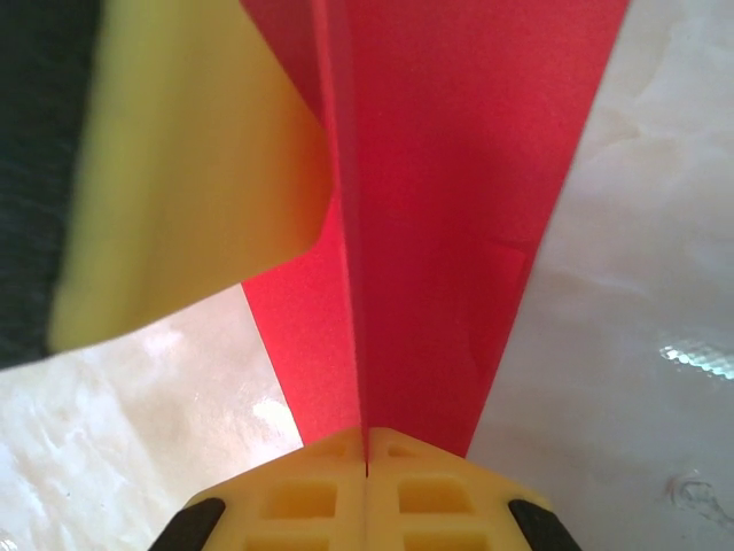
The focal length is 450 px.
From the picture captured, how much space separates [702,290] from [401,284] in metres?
0.057

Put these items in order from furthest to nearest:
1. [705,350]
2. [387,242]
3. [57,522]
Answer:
[57,522], [387,242], [705,350]

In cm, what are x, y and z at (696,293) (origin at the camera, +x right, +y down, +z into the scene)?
(6.0, 0.2, 8.1)

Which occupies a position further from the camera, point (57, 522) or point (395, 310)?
point (57, 522)

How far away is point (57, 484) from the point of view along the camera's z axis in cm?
14.8

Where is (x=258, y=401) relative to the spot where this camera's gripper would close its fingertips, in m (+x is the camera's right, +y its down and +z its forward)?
(-0.029, -0.004, 0.025)

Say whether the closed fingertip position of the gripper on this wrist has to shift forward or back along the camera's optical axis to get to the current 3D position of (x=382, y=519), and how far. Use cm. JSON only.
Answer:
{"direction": "back", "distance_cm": 3.5}

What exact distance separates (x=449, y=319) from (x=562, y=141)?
4.3cm

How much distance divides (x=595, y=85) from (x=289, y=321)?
0.085 meters

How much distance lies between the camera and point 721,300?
80mm

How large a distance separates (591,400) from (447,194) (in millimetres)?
51

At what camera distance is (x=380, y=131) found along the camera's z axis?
102 millimetres

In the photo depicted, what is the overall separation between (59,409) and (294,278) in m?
0.101

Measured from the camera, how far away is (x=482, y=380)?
0.317 ft

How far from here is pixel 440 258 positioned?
0.099 m

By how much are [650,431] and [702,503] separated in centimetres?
1.4

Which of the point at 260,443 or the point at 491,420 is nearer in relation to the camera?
the point at 491,420

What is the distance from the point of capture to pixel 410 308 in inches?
4.02

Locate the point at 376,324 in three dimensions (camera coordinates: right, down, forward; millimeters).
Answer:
(2, 10, 105)

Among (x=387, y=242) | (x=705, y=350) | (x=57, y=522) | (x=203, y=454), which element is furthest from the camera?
(x=57, y=522)

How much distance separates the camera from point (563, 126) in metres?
0.089

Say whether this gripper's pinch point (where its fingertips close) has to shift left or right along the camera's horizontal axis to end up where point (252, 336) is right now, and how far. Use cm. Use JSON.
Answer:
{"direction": "left", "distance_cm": 3.1}

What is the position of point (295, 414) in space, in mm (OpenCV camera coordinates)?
(-18, 34, 114)

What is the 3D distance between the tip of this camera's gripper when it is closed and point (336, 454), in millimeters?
17

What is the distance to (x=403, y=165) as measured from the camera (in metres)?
0.101

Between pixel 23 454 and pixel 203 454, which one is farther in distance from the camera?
pixel 23 454

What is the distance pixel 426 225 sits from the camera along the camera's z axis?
10.0cm
